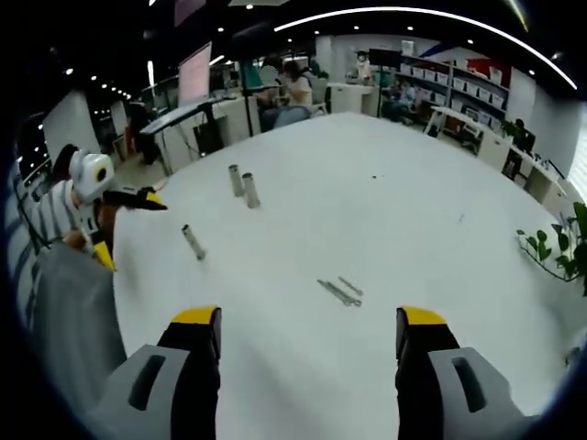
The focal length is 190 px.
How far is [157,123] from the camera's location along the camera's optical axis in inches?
20.35

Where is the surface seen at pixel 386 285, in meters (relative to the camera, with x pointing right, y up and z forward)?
(0.109, -0.080, 0.227)

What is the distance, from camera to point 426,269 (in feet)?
0.78

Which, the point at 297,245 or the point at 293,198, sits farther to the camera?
the point at 293,198

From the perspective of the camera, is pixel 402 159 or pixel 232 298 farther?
pixel 402 159

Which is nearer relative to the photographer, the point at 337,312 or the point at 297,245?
the point at 337,312

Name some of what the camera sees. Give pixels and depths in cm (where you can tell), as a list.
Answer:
- paired pins [243,187]
- cotter pins [339,291]: 22.8 cm

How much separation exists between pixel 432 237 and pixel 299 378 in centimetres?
28.9

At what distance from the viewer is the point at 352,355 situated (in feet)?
0.55

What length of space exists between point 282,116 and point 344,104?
1.74 meters

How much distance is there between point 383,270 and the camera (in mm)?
244

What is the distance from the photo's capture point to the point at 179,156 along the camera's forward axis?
161.4 cm

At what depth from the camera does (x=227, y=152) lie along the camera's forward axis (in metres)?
0.57

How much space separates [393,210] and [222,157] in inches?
19.96

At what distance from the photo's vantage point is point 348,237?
291mm

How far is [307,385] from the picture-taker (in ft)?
0.48

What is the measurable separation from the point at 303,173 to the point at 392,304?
331 millimetres

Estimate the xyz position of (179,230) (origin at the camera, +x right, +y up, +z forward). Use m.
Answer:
(-0.236, -0.012, 0.318)
